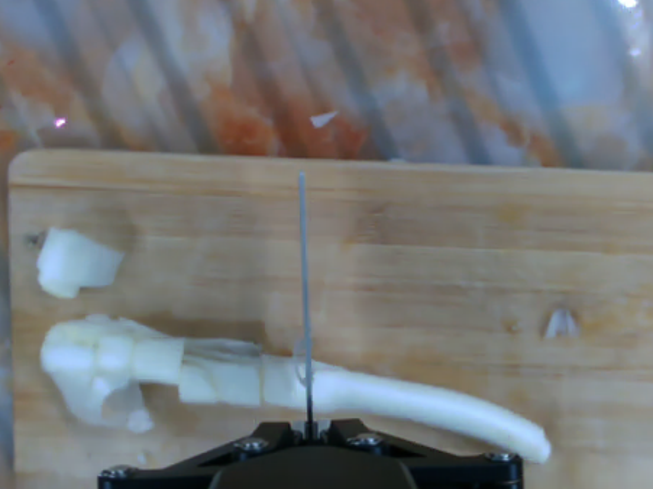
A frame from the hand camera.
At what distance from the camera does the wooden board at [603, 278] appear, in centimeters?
About 31.1 centimeters
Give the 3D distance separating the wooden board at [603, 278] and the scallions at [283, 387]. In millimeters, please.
About 159 millimeters
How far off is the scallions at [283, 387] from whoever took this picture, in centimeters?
About 30.2 centimeters
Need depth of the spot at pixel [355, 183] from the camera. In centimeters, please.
About 30.9 centimeters
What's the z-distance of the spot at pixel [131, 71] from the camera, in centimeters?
About 32.1 centimeters
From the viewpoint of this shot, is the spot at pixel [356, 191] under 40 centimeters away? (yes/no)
Yes
